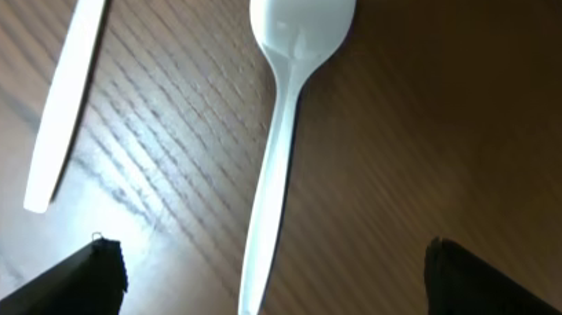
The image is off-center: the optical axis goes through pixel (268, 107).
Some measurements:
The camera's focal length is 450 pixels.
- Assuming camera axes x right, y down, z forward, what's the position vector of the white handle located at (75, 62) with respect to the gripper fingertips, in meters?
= [-0.073, -0.051, 0.075]
